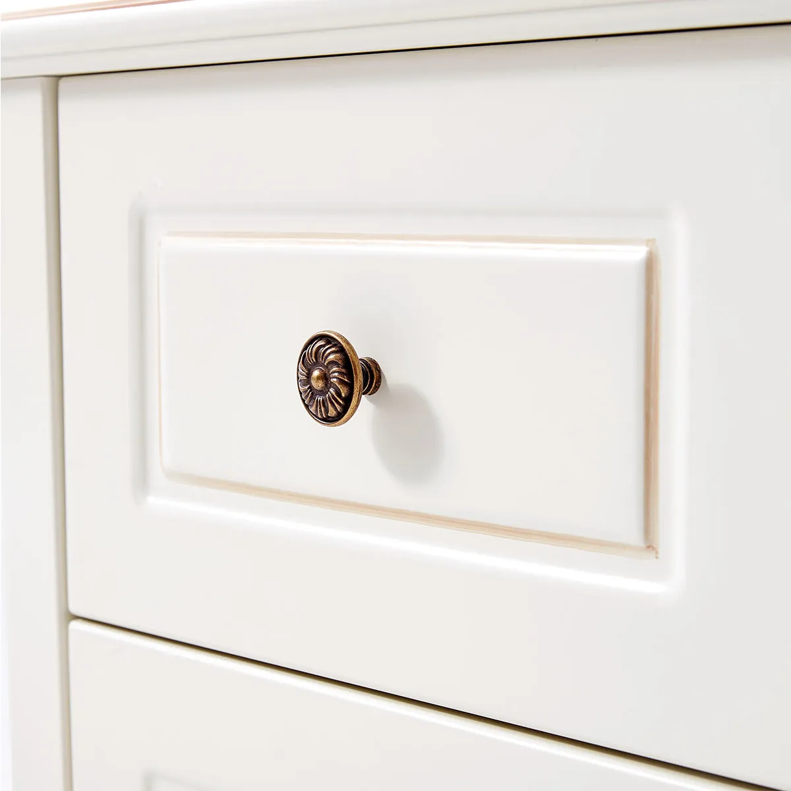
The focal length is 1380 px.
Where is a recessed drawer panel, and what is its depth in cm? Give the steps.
Position in the image: (447, 393)
Endpoints: (162, 345), (648, 409)
Span in the image = √((648 - 162)² + (409 - 345)²) = 490 px
True span ≈ 15.8 cm
Depth = focal length × true span / span in the image = 1380 × 15.8 / 490 = 44.5 cm
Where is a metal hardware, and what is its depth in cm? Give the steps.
Position in the image: (333, 378)
Endpoints: (327, 329), (341, 424)
Span in the image = √((341 - 327)² + (424 - 329)²) = 96 px
True span ≈ 3.0 cm
Depth = focal length × true span / span in the image = 1380 × 3.0 / 96 = 43.1 cm
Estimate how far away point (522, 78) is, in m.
0.419
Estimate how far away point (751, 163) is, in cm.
39.3
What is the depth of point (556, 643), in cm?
43.4
